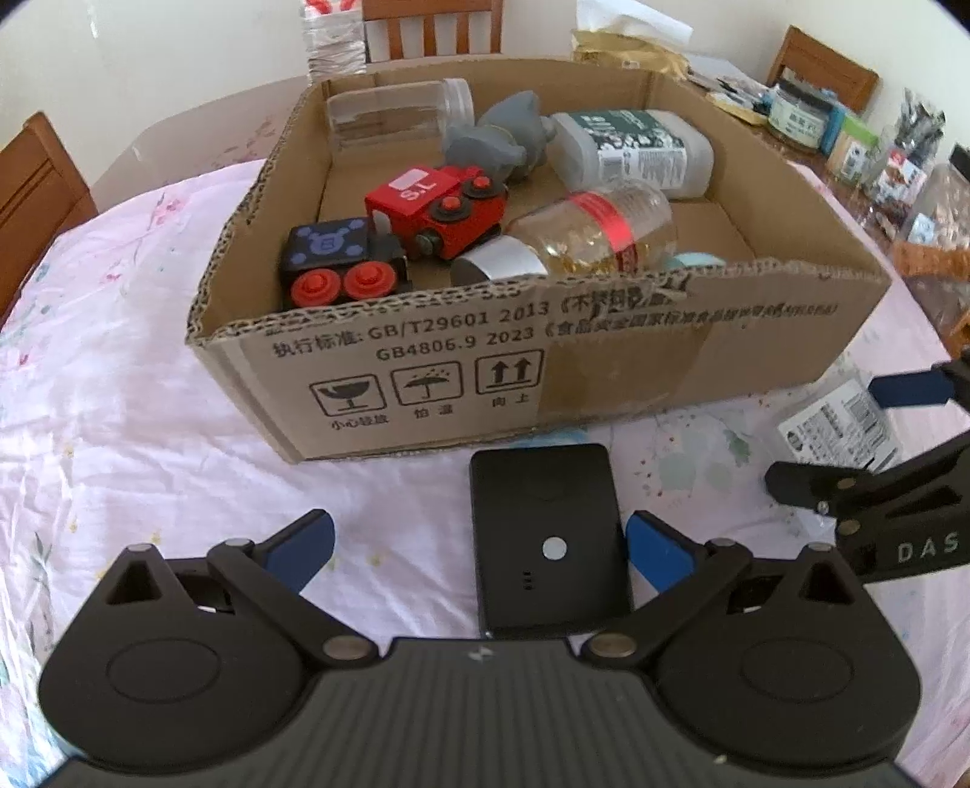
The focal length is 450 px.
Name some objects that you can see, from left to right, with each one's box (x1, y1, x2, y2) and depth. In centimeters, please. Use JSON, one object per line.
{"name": "cardboard box", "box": [187, 58, 888, 462], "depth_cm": 12.6}
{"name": "clear plastic jar", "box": [327, 78, 475, 153], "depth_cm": 23.8}
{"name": "red toy train", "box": [365, 167, 507, 260], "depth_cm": 17.5}
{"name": "grey toy animal", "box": [443, 91, 556, 182], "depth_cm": 20.3}
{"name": "clear bottle", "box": [450, 179, 677, 285], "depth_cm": 15.6}
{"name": "black rectangular device", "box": [470, 444, 632, 639], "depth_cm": 14.2}
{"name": "white bottle green label", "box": [570, 110, 687, 190], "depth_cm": 20.2}
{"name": "clear plastic jar", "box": [768, 79, 832, 153], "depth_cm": 33.1}

